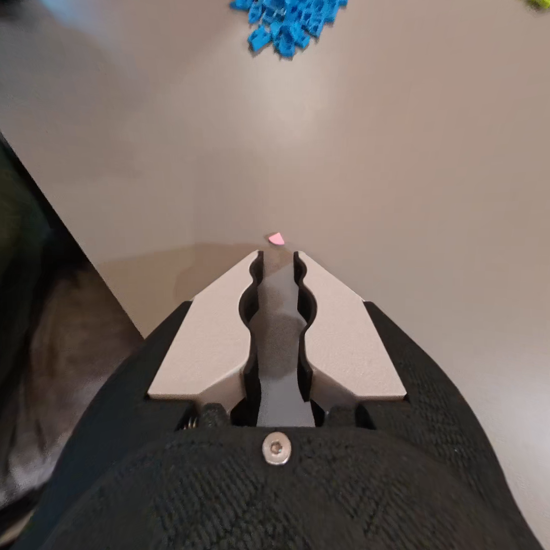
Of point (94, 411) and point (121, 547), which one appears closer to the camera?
point (121, 547)

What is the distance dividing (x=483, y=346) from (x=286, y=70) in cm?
22.5

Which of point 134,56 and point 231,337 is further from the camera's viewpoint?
point 134,56

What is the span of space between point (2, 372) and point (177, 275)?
198 mm

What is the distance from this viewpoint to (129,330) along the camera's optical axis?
265 millimetres

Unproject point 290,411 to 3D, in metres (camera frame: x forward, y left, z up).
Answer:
(0.142, -0.009, -0.078)

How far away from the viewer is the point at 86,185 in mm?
179

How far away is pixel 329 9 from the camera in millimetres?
186

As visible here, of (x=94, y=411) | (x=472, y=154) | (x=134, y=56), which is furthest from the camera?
(x=134, y=56)

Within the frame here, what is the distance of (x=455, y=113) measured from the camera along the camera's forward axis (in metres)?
0.17

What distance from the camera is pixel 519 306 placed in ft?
0.47

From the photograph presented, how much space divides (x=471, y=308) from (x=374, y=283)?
0.06 m

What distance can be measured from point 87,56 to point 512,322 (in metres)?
0.35

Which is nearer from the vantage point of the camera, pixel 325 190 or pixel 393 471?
pixel 393 471

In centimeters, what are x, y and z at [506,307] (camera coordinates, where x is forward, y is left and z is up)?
(14.3, -13.6, -1.9)

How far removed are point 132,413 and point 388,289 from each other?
139 millimetres

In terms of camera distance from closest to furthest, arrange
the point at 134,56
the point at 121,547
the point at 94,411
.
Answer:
the point at 121,547, the point at 94,411, the point at 134,56

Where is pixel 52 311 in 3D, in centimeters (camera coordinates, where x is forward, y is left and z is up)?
(26.0, 22.9, -3.7)

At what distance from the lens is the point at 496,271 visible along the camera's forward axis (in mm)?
147

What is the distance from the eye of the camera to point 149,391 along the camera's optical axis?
0.07 metres

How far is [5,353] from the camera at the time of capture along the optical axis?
8.56 inches

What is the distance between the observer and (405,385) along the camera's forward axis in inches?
2.56

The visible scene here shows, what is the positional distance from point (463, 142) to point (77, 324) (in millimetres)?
366
